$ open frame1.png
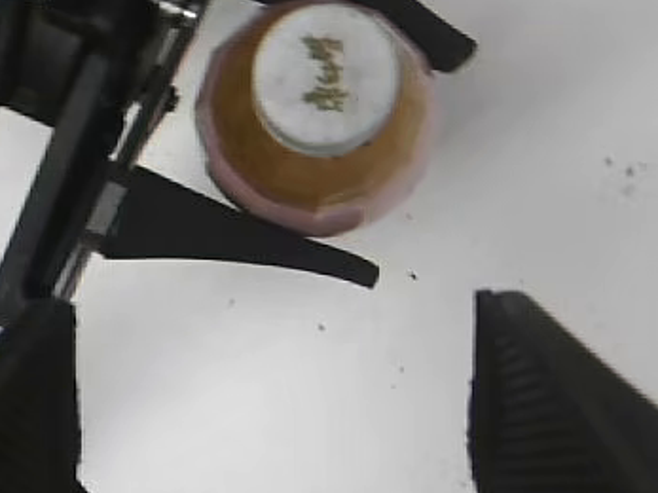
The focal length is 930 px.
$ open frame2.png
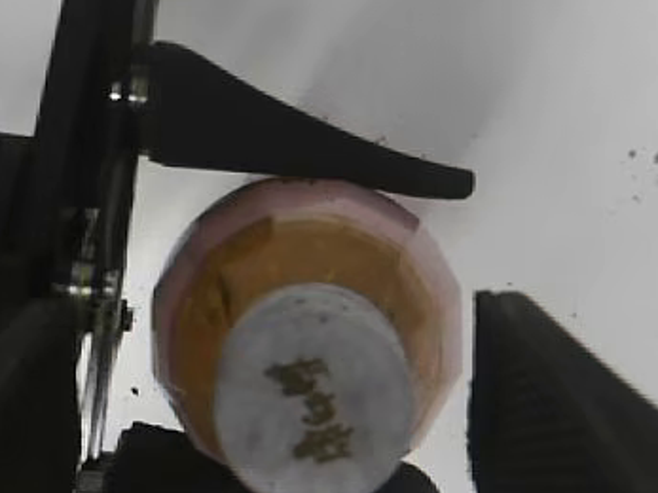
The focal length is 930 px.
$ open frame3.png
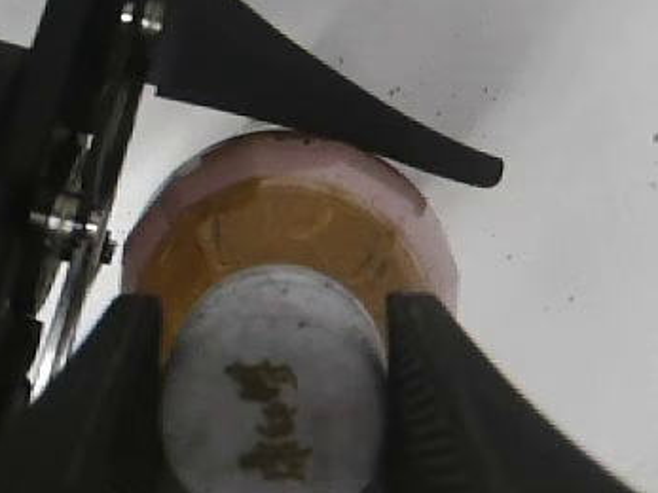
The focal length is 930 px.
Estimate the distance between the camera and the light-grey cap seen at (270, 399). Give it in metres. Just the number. 0.112
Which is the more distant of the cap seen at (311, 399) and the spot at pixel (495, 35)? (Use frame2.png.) spot at pixel (495, 35)
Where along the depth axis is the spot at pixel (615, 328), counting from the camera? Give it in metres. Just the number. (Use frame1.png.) 0.395
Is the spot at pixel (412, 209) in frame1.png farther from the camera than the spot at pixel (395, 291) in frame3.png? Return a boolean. true
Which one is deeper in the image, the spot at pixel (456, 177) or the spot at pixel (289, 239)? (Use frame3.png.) spot at pixel (456, 177)
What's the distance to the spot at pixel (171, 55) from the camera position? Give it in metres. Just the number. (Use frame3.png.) 0.162
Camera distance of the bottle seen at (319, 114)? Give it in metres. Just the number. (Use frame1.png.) 0.176
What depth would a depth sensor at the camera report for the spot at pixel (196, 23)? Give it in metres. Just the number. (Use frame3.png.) 0.159
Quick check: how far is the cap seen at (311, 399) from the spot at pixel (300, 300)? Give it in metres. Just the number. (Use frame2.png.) 0.014
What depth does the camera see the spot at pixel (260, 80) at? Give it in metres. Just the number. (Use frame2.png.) 0.336
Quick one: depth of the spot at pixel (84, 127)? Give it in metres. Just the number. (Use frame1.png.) 0.219
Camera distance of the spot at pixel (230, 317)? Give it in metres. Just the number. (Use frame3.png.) 0.112
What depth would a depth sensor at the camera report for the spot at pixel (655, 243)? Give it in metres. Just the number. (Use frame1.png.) 0.394
